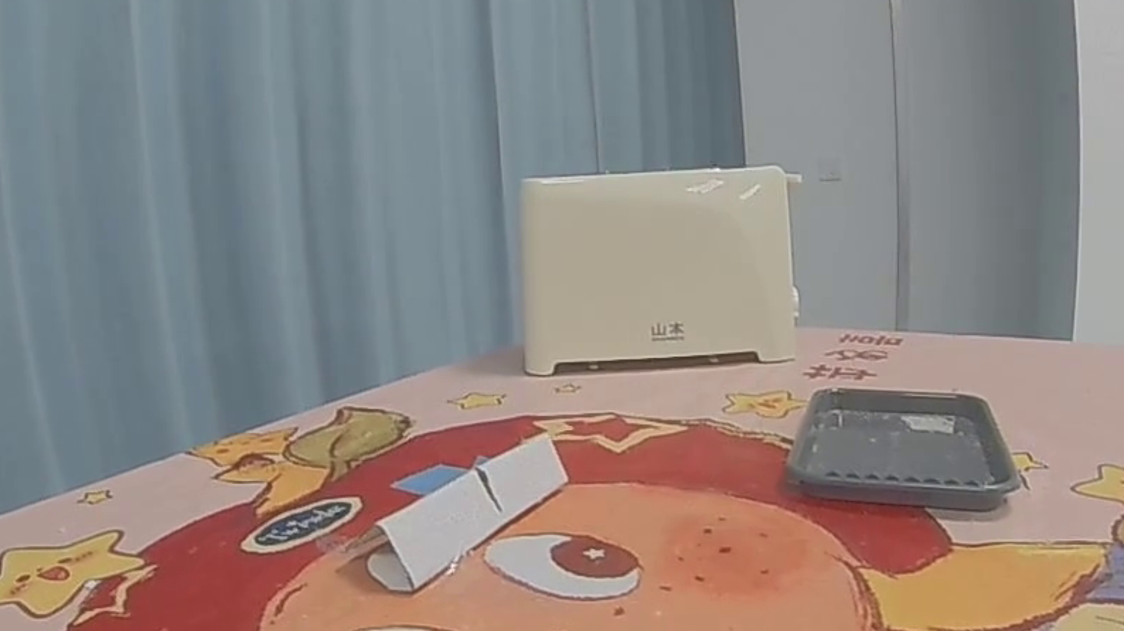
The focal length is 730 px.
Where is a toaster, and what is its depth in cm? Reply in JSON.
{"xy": [660, 263], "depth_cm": 56.1}
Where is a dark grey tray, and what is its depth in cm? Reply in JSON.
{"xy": [867, 444], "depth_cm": 36.0}
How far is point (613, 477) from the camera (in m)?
0.354
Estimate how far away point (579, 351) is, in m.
0.574
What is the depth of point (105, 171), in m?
0.792
